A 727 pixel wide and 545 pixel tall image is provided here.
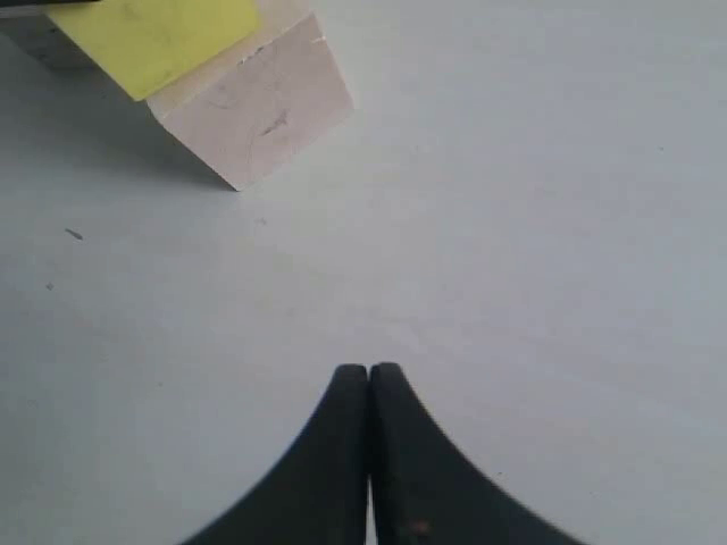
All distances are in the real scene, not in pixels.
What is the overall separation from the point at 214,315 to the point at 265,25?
14.3 cm

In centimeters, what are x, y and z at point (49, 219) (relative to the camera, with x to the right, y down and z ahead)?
(-18.2, -1.8, 32.9)

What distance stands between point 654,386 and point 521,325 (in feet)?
0.190

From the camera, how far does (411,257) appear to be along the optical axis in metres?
0.274

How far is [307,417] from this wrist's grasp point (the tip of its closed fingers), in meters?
0.154

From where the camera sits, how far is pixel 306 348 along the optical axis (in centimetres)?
27.4

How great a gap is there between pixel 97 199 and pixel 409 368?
0.205 meters

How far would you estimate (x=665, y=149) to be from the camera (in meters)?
0.262

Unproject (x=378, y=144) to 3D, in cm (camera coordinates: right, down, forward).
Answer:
(0.9, -5.6, 29.5)

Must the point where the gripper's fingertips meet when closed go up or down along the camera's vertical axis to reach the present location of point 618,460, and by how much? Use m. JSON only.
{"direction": "down", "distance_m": 0.053}

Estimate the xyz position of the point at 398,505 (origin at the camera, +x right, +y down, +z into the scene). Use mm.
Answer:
(4, 31, 69)

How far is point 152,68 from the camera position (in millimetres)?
220

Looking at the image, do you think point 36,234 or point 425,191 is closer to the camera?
point 425,191

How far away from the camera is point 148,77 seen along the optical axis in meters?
0.222

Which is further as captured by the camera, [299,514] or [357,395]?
[357,395]

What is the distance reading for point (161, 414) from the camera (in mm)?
281

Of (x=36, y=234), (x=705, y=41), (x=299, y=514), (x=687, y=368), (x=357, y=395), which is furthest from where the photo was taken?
(x=36, y=234)

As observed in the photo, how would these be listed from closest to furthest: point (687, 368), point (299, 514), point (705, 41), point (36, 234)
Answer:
point (299, 514) → point (687, 368) → point (705, 41) → point (36, 234)

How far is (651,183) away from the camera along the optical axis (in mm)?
259

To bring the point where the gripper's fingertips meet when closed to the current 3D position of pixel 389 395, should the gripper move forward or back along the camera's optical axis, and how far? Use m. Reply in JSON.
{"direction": "back", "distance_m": 0.020}

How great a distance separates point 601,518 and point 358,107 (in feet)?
0.734

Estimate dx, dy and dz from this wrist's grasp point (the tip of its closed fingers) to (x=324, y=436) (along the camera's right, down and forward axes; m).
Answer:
(-0.007, -0.005, -0.034)

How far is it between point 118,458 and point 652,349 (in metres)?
0.255

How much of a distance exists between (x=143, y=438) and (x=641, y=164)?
0.274 m

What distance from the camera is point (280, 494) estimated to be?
0.071 metres

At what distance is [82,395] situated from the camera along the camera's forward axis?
11.58 inches

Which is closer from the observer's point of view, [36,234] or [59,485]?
[59,485]
